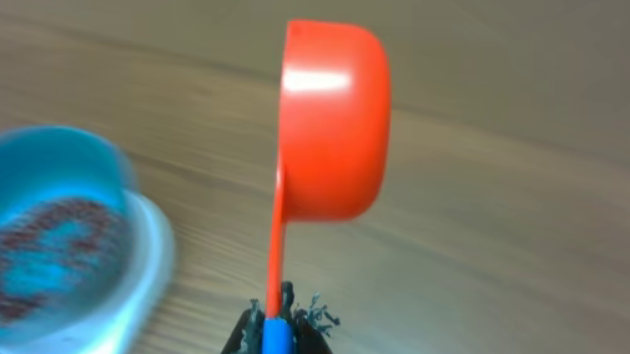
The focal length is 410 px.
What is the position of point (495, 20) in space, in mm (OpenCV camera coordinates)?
(152, -132, 353)

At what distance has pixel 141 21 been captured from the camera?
50.4cm

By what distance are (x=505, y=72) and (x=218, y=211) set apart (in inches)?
11.72

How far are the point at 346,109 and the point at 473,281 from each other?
0.982ft

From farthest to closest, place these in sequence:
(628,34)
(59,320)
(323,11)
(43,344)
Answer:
(323,11)
(628,34)
(43,344)
(59,320)

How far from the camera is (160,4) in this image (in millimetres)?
471

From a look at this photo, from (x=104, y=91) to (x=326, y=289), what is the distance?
37.8 cm

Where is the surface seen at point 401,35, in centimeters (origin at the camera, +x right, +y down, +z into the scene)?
(8.2, -13.5, 39.4)

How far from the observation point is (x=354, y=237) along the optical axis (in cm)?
37.0

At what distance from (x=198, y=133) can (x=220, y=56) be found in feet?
0.376

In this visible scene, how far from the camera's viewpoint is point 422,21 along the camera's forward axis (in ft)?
1.233

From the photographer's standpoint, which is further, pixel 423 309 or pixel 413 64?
pixel 413 64

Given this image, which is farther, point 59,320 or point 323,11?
point 323,11

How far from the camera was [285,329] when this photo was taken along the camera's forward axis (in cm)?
7.5

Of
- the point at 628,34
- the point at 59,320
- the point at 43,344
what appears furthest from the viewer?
the point at 628,34

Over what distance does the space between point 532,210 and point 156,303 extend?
1.126 ft

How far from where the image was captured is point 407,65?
1.369 ft

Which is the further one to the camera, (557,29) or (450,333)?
(557,29)

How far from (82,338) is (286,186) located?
0.928 ft

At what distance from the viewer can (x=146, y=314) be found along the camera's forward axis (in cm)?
31.1

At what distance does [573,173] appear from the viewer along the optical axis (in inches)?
16.16

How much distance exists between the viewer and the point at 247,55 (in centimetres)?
48.4

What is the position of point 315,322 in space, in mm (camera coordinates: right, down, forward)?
(0, 115, 319)
